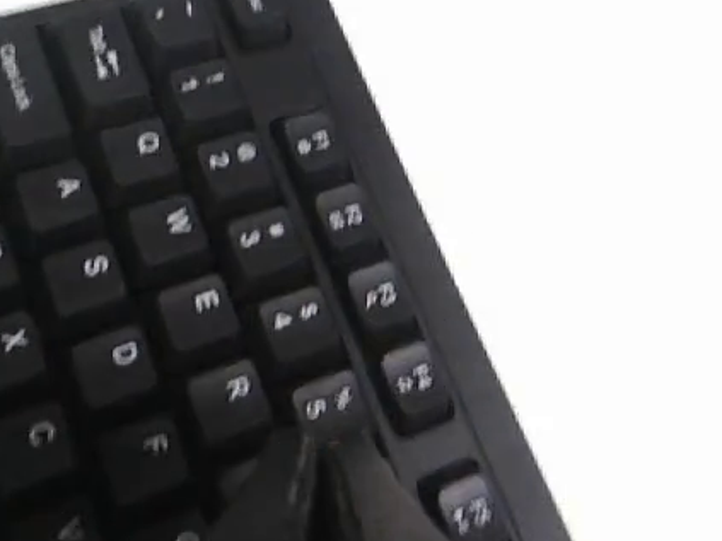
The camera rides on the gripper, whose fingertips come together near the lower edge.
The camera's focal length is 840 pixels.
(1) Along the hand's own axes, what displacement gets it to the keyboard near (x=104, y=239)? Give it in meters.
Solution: It's 0.043 m left, 0.024 m up and 0.067 m forward in the gripper's frame.
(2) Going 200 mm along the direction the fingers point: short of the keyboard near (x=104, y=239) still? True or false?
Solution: false
